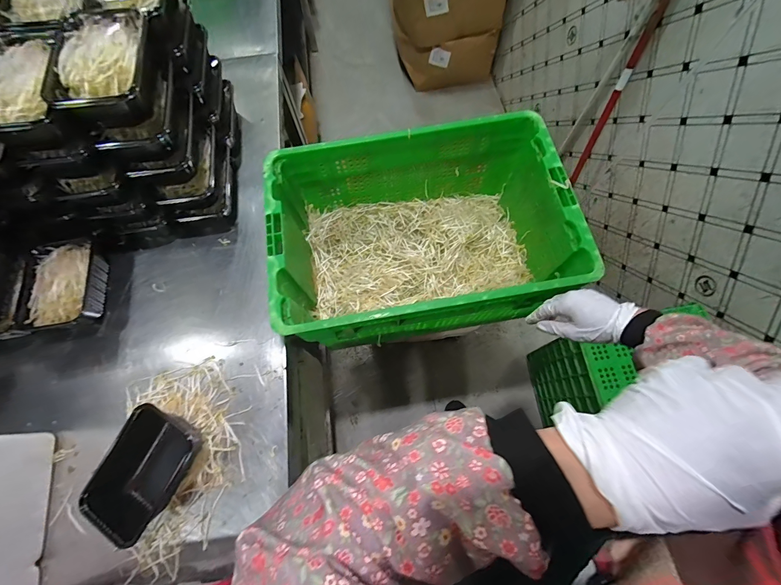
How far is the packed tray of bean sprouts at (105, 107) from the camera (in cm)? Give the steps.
Endpoints: (50, 67), (161, 67)
True size ≈ 16.8 cm
Apparent size = 161 - 50 = 111 px
Focal length ≈ 340 px
Depth = focal length * true size / apparent size = 340 * 16.8 / 111 = 51.5 cm
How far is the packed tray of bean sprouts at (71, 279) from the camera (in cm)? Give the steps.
Endpoints: (67, 243), (67, 323)
True size ≈ 16.2 cm
Apparent size = 323 - 243 = 80 px
Depth = focal length * true size / apparent size = 340 * 16.2 / 80 = 68.8 cm
